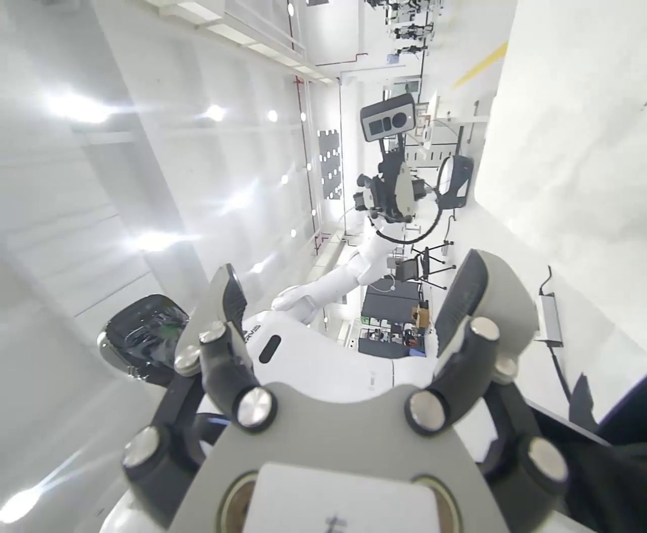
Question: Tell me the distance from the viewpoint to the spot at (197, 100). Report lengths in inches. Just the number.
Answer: 155.4

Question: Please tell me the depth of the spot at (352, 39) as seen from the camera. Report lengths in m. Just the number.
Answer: 5.937

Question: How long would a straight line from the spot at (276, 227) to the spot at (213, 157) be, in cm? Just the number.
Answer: 240.7

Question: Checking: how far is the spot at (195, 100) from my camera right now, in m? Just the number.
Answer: 3.917

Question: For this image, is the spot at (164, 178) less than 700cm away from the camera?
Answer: yes

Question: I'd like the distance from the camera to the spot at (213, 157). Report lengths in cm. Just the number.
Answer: 427.9

